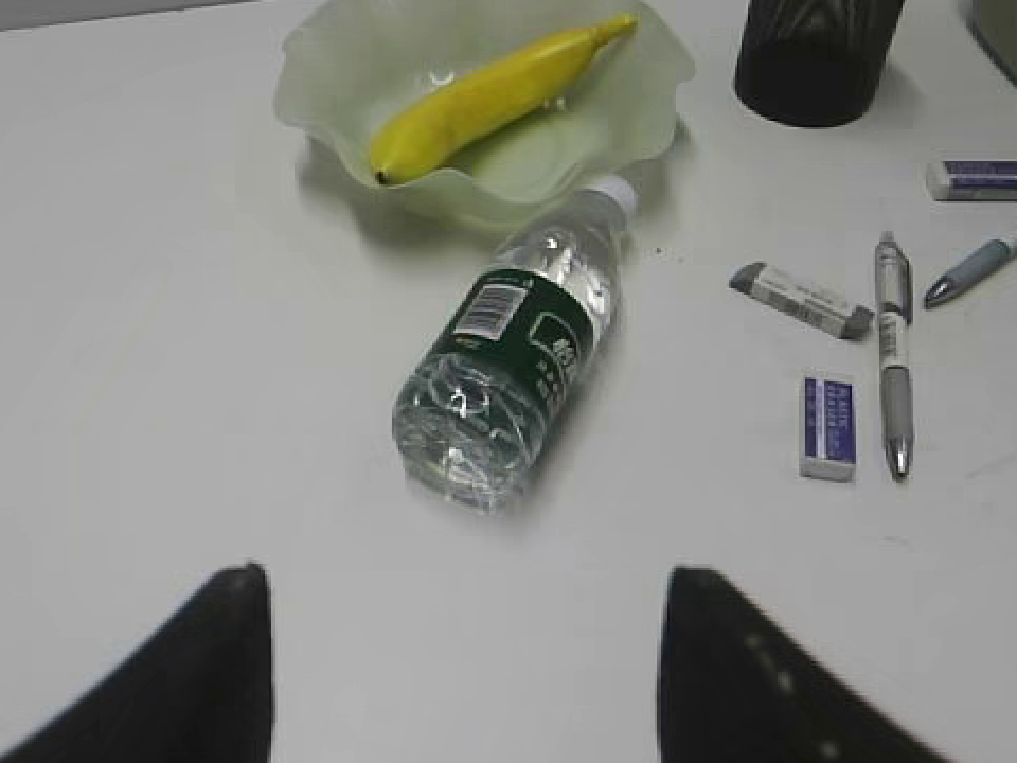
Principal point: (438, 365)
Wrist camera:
(1) Determine the 3D coordinates of the banana in the camera frame, defined as x forward, y left, z up, and express them in mm.
Solution: (549, -40, 147)
(2) Hey, could you tell me where the eraser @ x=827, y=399 sits relative to the gripper camera? Give me x, y, z in mm, with the axes defined as x forward, y left, z up.
Solution: (435, -162, -16)
